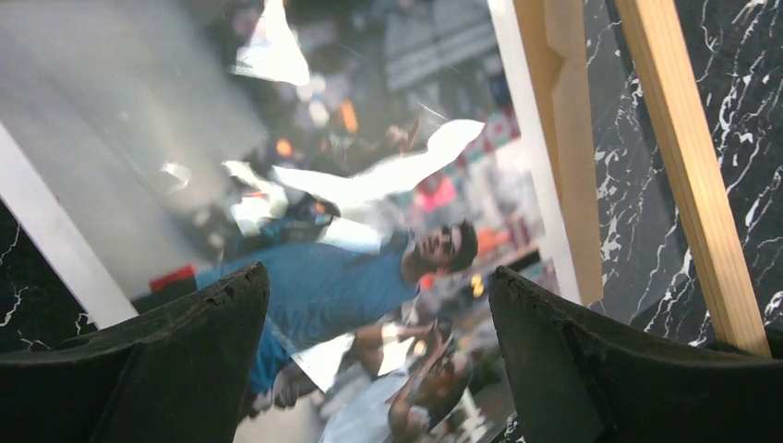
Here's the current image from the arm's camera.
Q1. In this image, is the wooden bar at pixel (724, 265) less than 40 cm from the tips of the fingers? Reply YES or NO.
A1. YES

